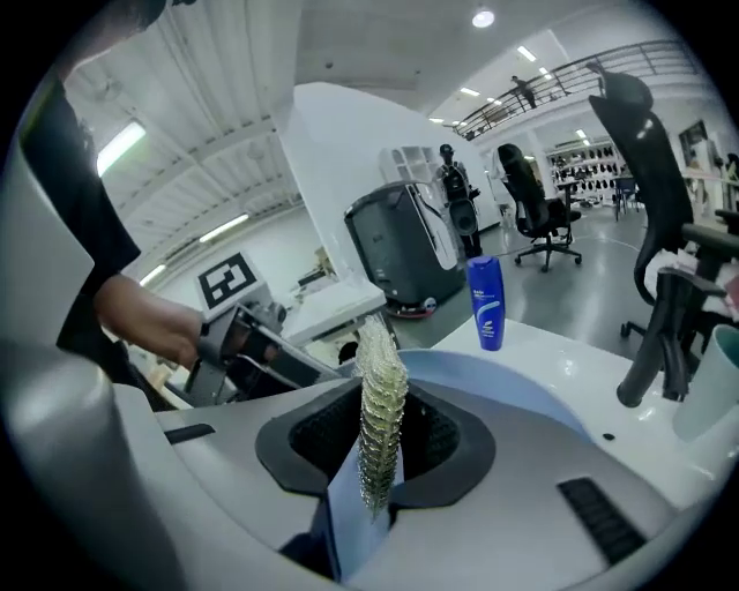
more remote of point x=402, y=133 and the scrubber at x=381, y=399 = point x=402, y=133
